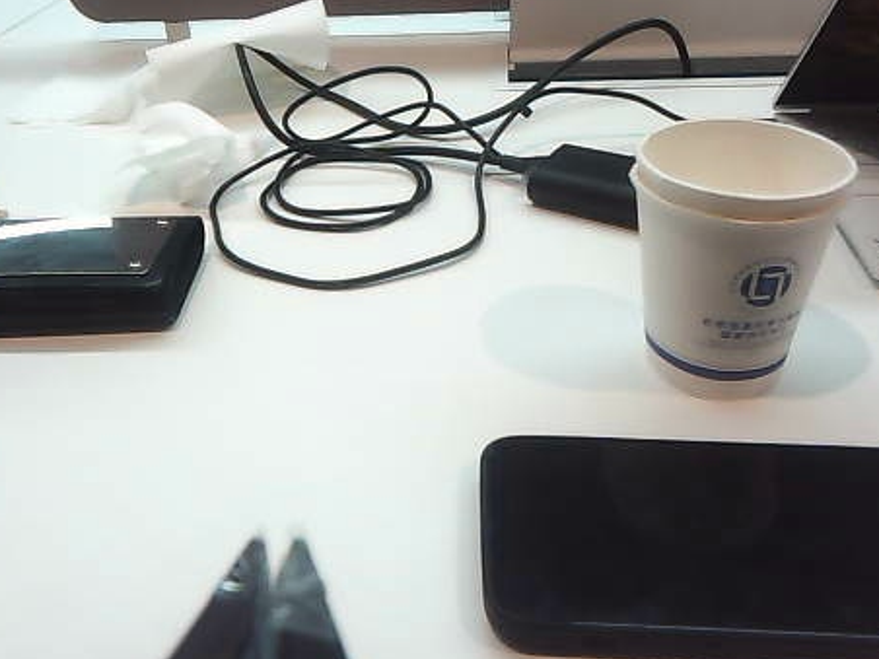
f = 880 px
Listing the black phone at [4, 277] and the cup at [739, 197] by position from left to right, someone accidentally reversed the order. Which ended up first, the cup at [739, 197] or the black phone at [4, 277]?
the cup
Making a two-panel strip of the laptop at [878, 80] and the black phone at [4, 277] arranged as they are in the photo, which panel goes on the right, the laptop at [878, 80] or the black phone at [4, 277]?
the laptop
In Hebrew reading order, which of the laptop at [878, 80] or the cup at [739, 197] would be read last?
the cup
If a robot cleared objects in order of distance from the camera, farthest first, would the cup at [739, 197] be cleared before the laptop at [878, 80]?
no
